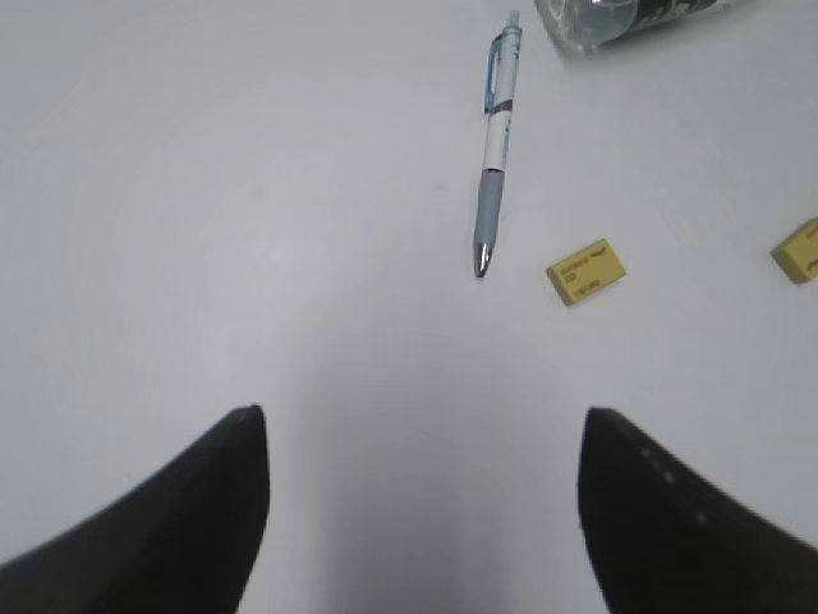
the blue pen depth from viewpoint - 12.4 in
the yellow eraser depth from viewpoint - 11.9 in
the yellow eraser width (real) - 0.8 in
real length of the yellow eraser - 1.4 in
